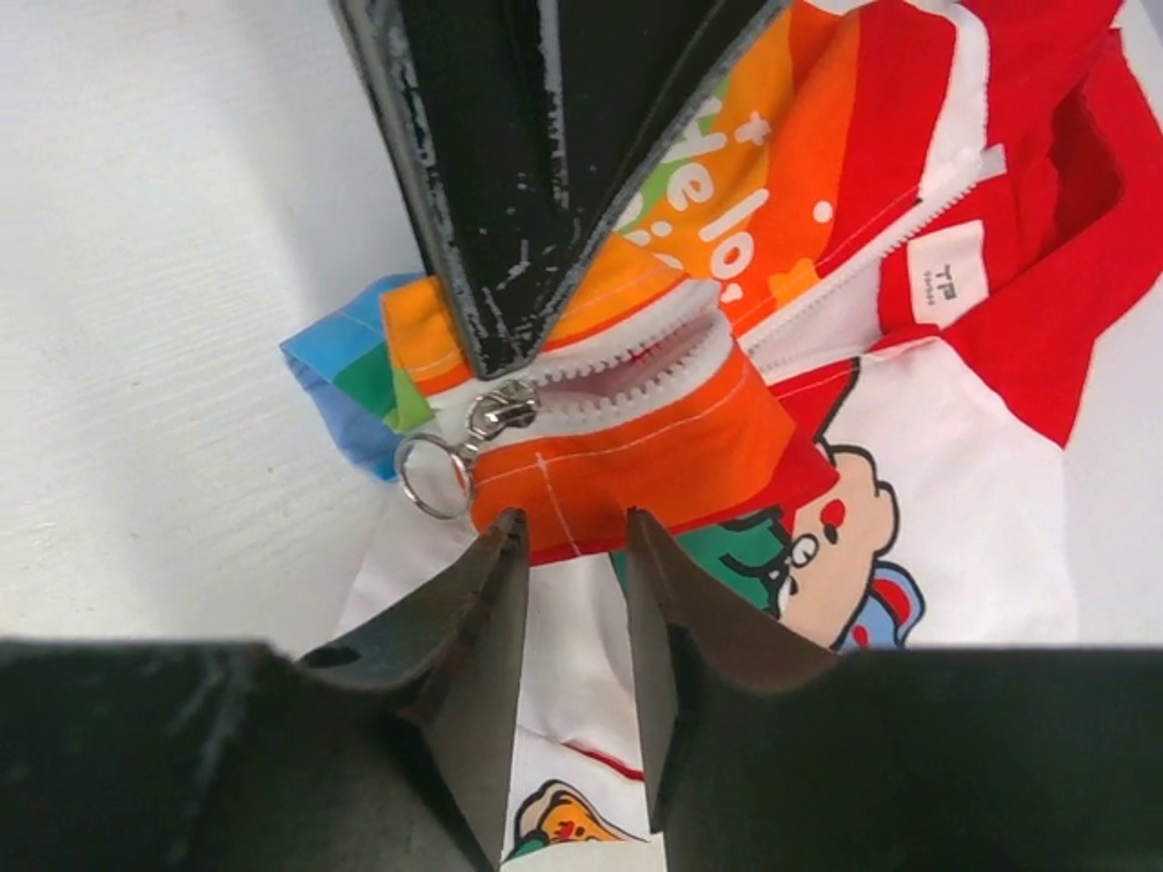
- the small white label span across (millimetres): 32
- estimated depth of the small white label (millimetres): 301
